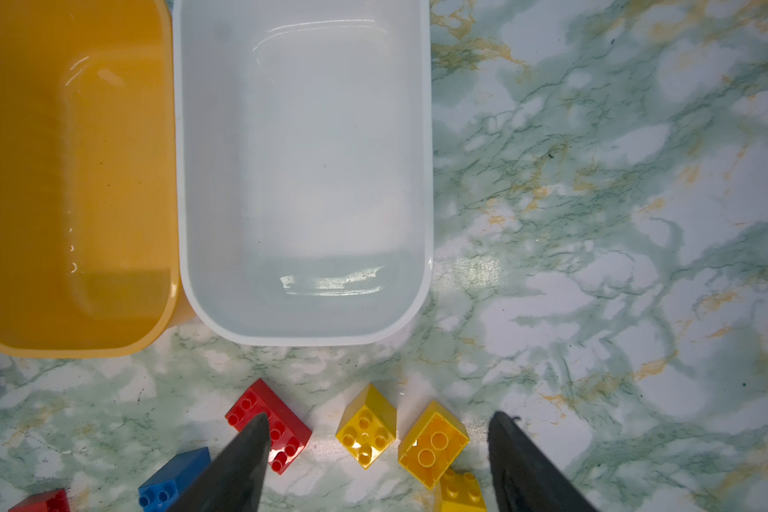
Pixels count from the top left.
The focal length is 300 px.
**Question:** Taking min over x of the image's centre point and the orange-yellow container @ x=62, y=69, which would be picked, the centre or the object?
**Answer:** the object

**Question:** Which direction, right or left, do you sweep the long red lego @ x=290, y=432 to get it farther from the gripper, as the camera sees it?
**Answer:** left

